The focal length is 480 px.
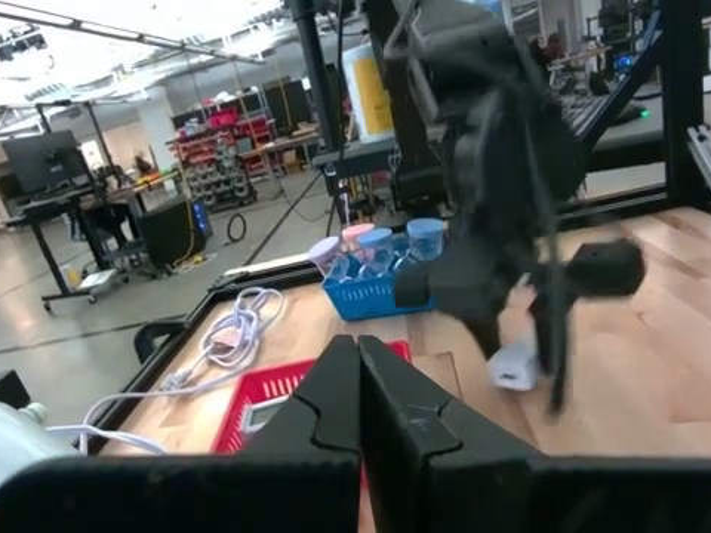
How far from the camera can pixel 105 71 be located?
476.9cm

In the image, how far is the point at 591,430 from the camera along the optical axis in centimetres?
35.2

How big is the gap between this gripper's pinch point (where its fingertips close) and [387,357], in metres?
0.02

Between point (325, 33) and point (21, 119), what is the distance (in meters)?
5.07

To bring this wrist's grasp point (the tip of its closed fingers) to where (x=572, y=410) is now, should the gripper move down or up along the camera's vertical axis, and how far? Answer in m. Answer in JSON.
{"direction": "down", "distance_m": 0.090}

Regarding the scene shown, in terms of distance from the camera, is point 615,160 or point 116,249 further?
point 116,249

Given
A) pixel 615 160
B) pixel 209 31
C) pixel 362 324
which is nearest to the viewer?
pixel 362 324

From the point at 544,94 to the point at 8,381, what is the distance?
10.150 ft

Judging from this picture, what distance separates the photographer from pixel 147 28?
4711 millimetres

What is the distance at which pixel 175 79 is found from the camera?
5027mm

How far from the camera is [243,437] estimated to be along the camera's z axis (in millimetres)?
366

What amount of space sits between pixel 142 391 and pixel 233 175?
480.3 centimetres

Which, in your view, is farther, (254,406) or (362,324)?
(362,324)

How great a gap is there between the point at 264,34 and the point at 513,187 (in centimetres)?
556.7

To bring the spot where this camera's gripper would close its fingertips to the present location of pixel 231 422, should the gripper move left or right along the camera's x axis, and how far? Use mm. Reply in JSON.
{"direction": "left", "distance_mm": 100}

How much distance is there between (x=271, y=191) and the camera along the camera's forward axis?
5.50m

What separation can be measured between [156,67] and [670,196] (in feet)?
17.38

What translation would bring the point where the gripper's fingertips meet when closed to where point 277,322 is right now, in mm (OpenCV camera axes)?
(-112, 58, 559)

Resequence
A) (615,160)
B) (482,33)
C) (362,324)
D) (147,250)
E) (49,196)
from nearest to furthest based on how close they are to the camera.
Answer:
(482,33) → (362,324) → (615,160) → (49,196) → (147,250)

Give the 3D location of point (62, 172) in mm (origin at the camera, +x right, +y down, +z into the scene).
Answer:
(-2269, -729, 3528)

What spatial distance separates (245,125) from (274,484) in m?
5.39

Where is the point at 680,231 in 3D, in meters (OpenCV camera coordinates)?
(0.407, -0.044, 0.634)

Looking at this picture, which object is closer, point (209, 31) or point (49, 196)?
point (49, 196)

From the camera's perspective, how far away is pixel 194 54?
498.3 centimetres

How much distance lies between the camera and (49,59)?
4.55 metres

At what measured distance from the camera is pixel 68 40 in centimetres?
454.1

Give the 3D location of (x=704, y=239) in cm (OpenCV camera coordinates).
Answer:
(40.9, -3.2, 59.6)
